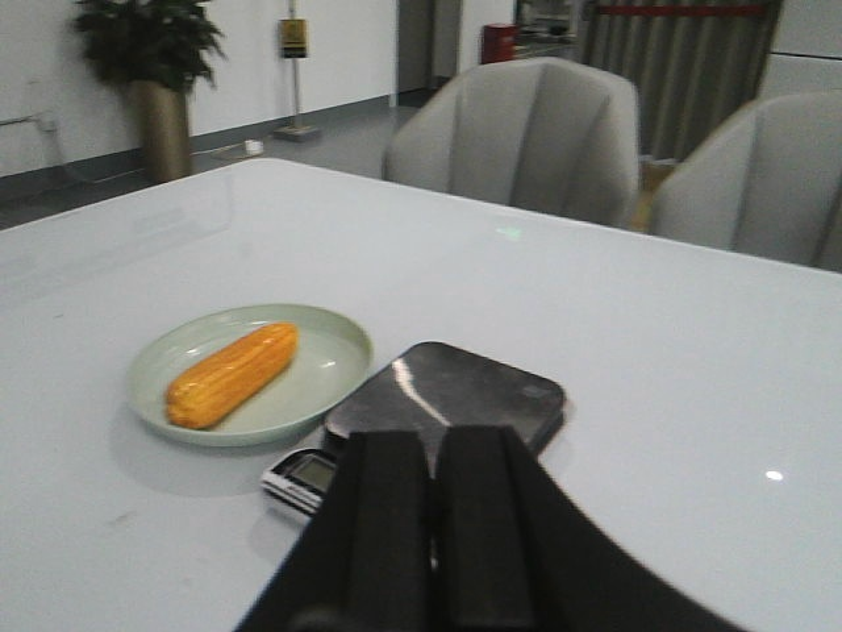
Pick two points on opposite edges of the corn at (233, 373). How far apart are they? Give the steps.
Physical span ≈ 4.4 cm
Opposite edges: (217, 351), (251, 397)
Span in pixels = √((251 − 217)² + (397 − 351)²) = 57 px
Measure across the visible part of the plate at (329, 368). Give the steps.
Physical span ≈ 19.0 cm
Opposite edges: (129, 392), (370, 358)
Span in pixels = √((370 − 129)² + (392 − 358)²) = 243 px
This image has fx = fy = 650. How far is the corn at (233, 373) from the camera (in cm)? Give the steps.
Depth = focal length × physical span ÷ span in pixels = 650 × 4.4 ÷ 57 = 50.2 cm
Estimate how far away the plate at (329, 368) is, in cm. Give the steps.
Depth = focal length × physical span ÷ span in pixels = 650 × 19.0 ÷ 243 = 50.8 cm
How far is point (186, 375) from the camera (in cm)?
48.5
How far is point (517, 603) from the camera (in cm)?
7.4
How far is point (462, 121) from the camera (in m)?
1.258
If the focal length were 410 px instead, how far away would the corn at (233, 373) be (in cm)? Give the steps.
Depth = focal length × physical span ÷ span in pixels = 410 × 4.4 ÷ 57 = 31.6 cm
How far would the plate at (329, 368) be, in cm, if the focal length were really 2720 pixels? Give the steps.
Depth = focal length × physical span ÷ span in pixels = 2720 × 19.0 ÷ 243 = 212.7 cm
